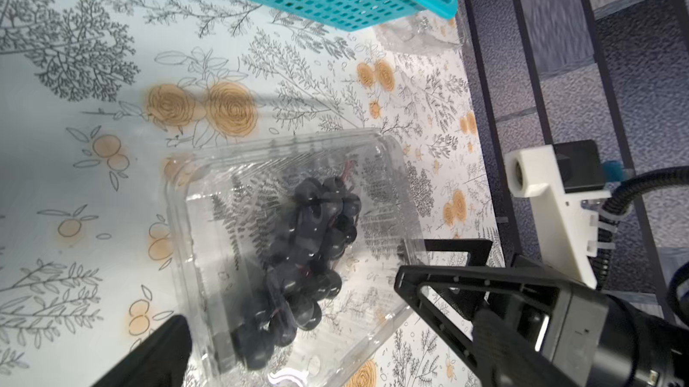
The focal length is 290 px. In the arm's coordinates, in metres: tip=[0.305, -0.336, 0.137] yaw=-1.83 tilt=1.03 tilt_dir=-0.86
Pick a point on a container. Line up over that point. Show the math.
Container: at (229, 188)
Spot straight below the gripper: (194, 297)
Offset right in the picture ~ 0.014 m
Offset up in the picture ~ 0.065 m
Picture right, in the arm's axes = (cos(yaw), sin(yaw)) = (cos(-1.83), sin(-1.83)) = (-0.256, -0.967)
Picture up, in the arm's axes = (-sin(yaw), cos(yaw)) = (0.967, -0.256)
Move = offset right * picture right + offset up * picture up = 0.014 * (-0.256, -0.967) + 0.065 * (0.967, -0.256) = (0.059, -0.030) m
Target = tip + move = (0.305, -0.336) + (0.059, -0.030) = (0.364, -0.366) m
Length of the move = sqrt(0.059**2 + (-0.030)**2) = 0.066 m
Lined up already (within 0.02 m)? 0.066 >= 0.02, so no
